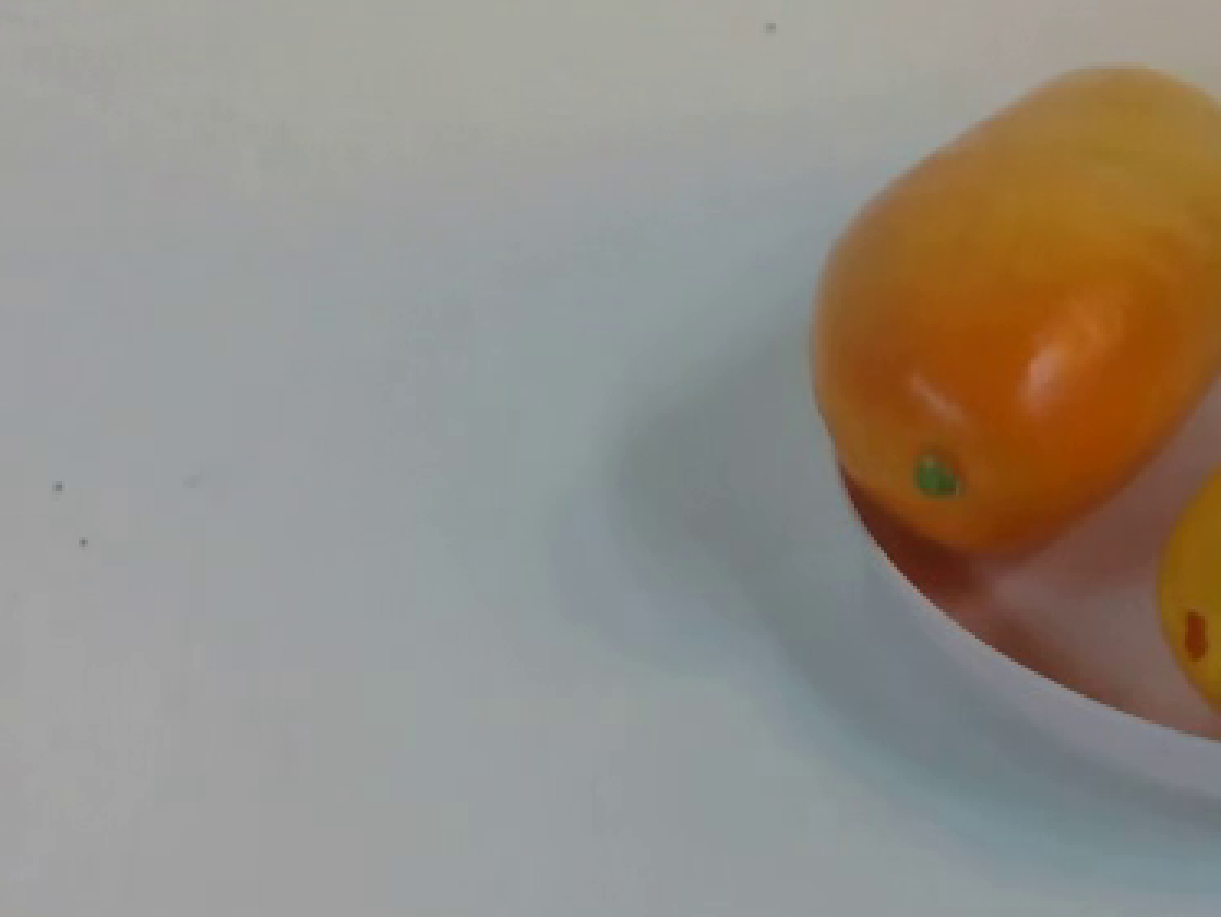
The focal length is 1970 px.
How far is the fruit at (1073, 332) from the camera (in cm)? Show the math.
Physical span ≈ 6.1 cm
Edge pixels: (912, 170), (1171, 430)
Span in pixels = √((1171 − 912)² + (430 − 170)²) = 367 px
Distance = focal length × physical span ÷ span in pixels = 1970 × 6.1 ÷ 367 = 32.7 cm
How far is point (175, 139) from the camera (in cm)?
51.0
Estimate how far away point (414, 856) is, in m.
0.305
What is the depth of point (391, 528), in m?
0.371
